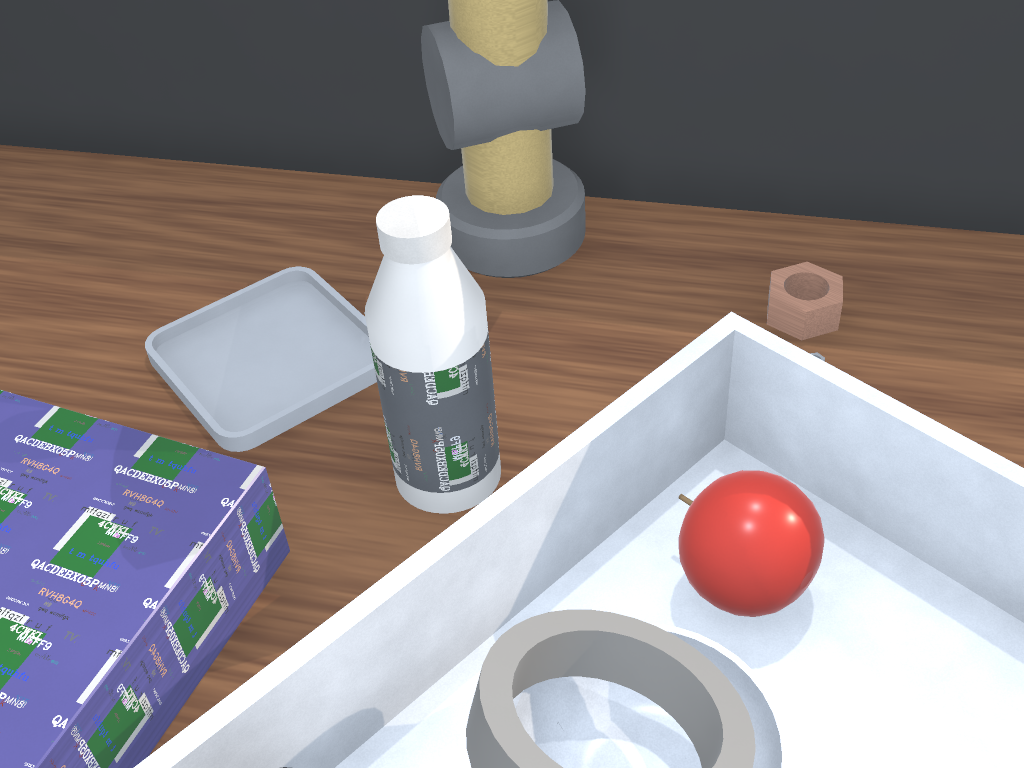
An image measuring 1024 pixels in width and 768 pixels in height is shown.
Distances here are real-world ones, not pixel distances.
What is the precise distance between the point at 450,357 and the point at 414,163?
0.301m

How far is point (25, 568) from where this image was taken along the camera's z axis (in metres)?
0.479

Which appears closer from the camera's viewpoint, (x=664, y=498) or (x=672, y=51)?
(x=664, y=498)

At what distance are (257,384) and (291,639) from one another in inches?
6.61

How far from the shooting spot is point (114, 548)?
0.484 m

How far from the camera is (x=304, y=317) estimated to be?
0.676 m

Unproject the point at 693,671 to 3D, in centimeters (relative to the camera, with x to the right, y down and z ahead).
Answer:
(6.7, 10.6, 43.6)

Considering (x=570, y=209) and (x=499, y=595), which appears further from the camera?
(x=570, y=209)

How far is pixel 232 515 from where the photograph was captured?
0.497 meters

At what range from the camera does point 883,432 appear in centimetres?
50.1

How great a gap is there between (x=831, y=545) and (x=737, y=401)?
0.080 m

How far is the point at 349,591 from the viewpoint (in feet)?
1.756

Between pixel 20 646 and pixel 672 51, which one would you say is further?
pixel 672 51

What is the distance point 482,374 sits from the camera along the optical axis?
1.713ft

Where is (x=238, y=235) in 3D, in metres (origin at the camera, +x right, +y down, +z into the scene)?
(-0.173, -0.094, 0.744)

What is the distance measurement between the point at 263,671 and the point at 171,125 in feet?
1.599

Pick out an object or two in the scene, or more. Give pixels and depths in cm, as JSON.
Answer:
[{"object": "nut", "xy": [805, 300], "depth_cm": 63.4}]

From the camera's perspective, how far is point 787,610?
51.0 cm
